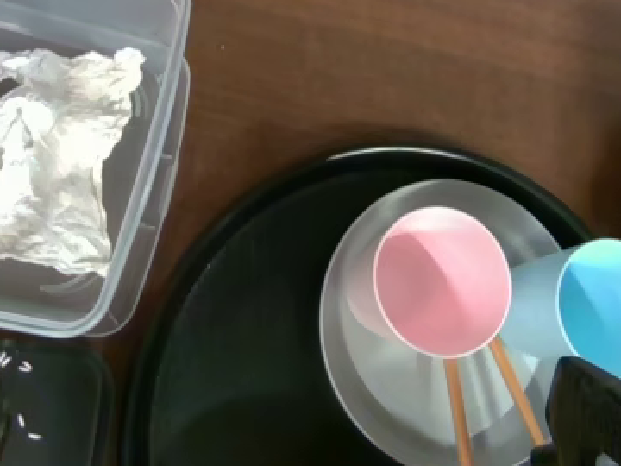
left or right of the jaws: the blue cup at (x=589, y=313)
right
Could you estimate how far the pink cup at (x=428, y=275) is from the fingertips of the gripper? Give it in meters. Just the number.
0.223
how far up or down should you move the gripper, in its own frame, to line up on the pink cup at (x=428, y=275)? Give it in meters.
0.101 down
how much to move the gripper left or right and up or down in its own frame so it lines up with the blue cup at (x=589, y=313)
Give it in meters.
0.186 right; 0.141 down
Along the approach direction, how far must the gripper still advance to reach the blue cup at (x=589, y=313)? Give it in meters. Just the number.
0.201
